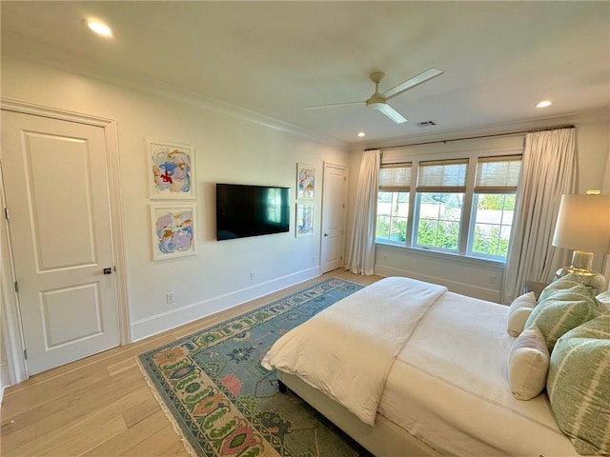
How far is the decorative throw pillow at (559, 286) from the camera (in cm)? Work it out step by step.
Endpoints: (537, 300), (582, 280)
Physical size: about 35.5 cm
Size in pixels = sqrt((582 - 537)^2 + (300 - 280)^2) = 49 px
Focal length: about 240 px
Distance from the camera = focal length * physical size / size in pixels = 240 * 35.5 / 49 = 173.9 cm
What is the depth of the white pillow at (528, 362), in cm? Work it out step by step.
Endpoints: (532, 325), (525, 400)
Physical size: about 35.9 cm
Size in pixels = sqrt((532 - 525)^2 + (400 - 325)^2) = 75 px
Distance from the camera = focal length * physical size / size in pixels = 240 * 35.9 / 75 = 114.9 cm
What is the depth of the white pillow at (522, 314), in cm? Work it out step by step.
Endpoints: (532, 291), (510, 335)
Physical size: about 35.3 cm
Size in pixels = sqrt((532 - 510)^2 + (335 - 291)^2) = 49 px
Distance from the camera = focal length * physical size / size in pixels = 240 * 35.3 / 49 = 172.9 cm
